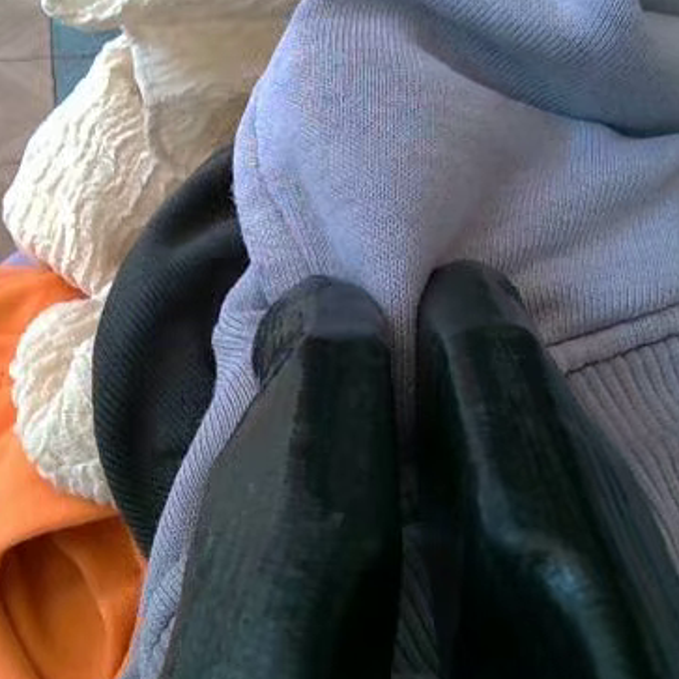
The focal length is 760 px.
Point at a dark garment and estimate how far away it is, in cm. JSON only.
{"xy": [154, 354], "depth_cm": 10.7}
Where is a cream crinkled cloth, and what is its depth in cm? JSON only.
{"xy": [210, 14], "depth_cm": 13.8}
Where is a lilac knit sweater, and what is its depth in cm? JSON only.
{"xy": [614, 53], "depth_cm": 11.1}
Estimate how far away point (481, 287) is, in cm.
9.0
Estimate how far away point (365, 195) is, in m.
0.098
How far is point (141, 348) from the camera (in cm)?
10.6
